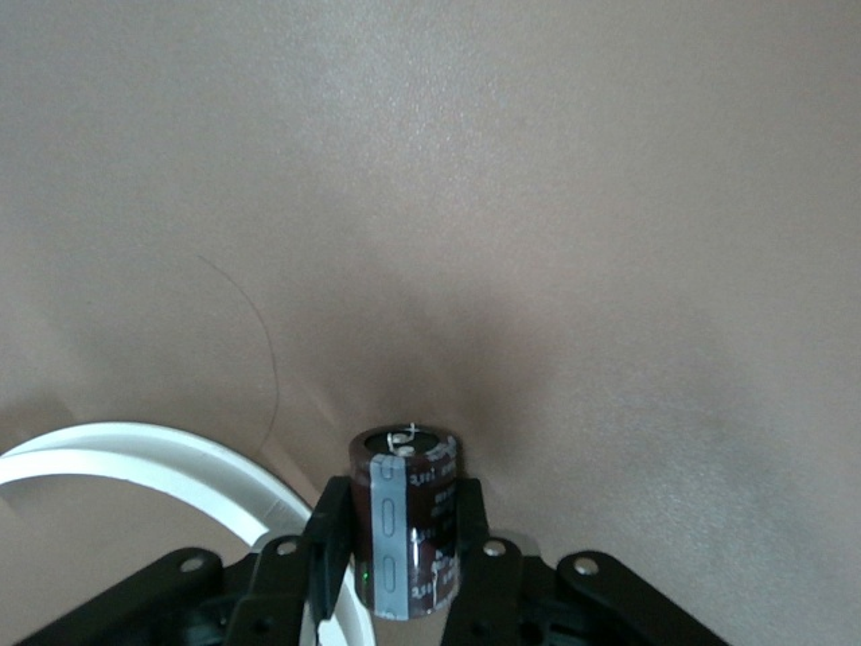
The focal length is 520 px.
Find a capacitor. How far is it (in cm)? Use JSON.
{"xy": [401, 463], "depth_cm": 13.4}
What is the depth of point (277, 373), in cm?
16.2
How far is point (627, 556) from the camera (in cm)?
16.0
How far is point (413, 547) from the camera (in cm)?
13.7
